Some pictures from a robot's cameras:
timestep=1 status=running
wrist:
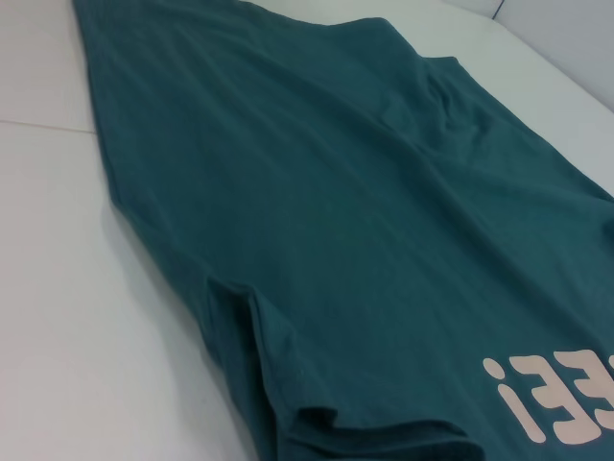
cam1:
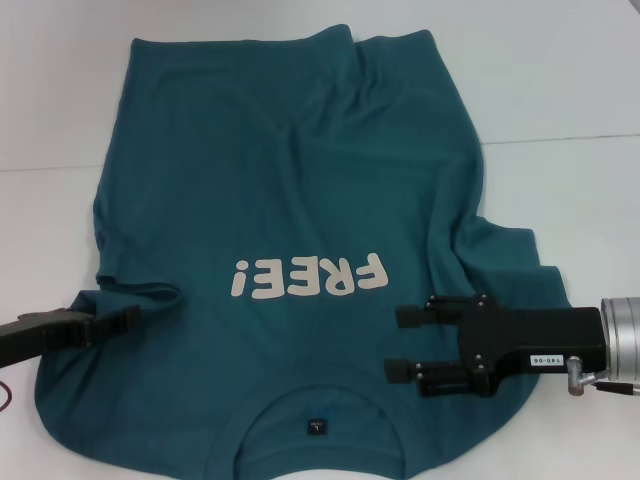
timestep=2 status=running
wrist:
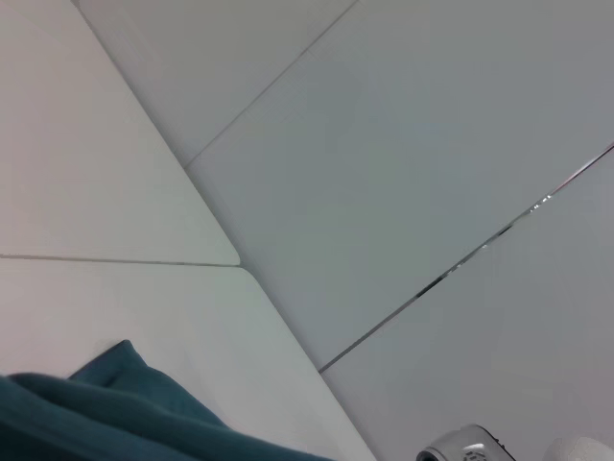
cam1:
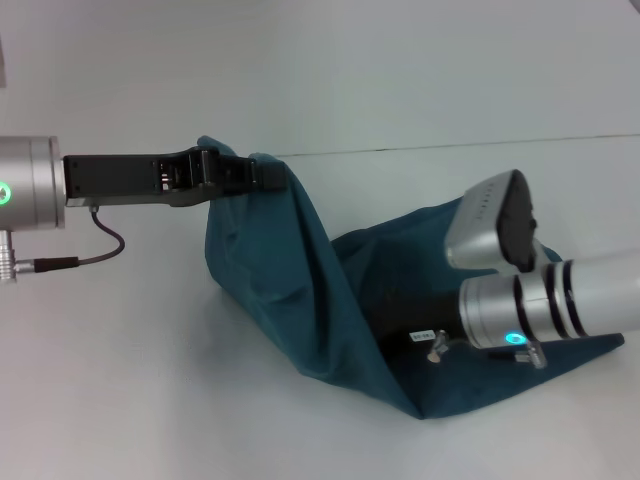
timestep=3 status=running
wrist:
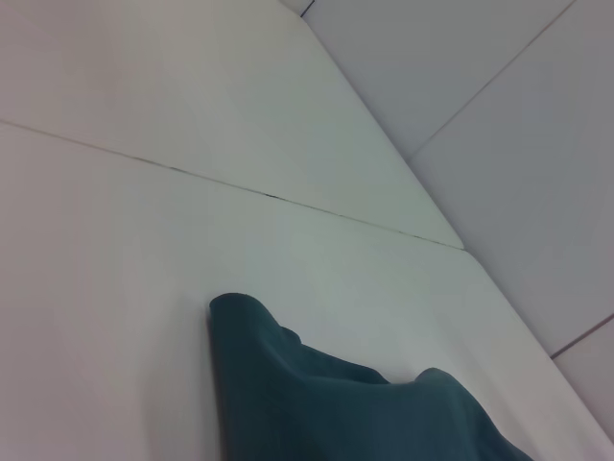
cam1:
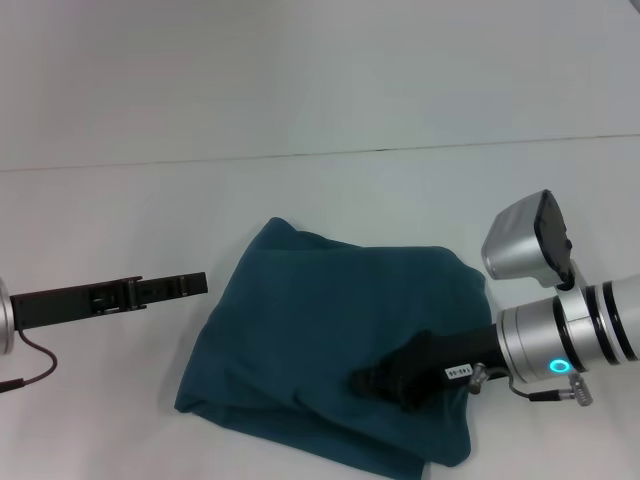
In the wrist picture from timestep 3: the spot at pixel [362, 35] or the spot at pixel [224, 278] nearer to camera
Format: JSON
{"value": "spot at pixel [224, 278]"}

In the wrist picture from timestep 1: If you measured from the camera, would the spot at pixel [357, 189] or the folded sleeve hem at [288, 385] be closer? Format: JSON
{"value": "folded sleeve hem at [288, 385]"}

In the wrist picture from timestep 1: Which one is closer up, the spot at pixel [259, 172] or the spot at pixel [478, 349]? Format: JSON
{"value": "spot at pixel [478, 349]"}

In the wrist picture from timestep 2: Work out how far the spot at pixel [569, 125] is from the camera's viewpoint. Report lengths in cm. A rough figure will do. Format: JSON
{"value_cm": 72}

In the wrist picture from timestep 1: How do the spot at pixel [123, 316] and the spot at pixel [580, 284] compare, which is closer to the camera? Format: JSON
{"value": "spot at pixel [123, 316]"}

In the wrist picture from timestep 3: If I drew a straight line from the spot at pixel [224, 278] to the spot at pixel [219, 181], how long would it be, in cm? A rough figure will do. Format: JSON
{"value_cm": 11}

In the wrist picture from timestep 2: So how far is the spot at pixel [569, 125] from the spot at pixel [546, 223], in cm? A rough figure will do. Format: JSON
{"value_cm": 12}

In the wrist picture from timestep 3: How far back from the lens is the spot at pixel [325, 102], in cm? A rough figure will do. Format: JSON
{"value_cm": 88}

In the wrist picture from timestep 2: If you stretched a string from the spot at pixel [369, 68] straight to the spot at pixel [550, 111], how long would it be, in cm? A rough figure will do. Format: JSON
{"value_cm": 25}

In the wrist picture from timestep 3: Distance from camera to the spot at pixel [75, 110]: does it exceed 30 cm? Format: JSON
{"value": true}

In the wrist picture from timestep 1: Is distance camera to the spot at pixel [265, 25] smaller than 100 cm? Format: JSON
{"value": true}

